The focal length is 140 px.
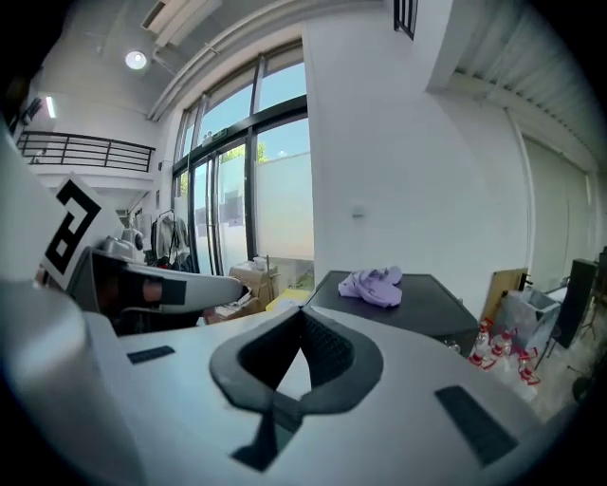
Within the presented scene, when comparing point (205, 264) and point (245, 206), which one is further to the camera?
point (205, 264)

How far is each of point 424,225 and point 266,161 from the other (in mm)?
1853

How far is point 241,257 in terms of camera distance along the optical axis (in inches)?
77.37

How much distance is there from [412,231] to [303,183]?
3.807 ft

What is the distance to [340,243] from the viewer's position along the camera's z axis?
3.792 ft

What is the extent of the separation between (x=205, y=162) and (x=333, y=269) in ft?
9.180

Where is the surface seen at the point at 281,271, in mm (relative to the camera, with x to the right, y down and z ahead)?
(-279, 408, 1726)

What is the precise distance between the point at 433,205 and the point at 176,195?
445.6 centimetres

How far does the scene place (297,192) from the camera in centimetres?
155.3

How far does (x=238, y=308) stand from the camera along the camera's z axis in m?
1.035

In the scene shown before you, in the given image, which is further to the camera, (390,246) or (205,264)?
(205,264)

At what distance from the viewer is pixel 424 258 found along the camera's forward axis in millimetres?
925

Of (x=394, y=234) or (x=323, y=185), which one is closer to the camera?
(x=394, y=234)

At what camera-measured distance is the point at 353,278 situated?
54.6 centimetres

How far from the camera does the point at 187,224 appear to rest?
240.8 centimetres

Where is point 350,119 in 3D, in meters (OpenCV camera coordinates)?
(0.406, -1.036, 1.000)

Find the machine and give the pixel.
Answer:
[432,306]

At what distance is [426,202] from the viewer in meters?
0.889
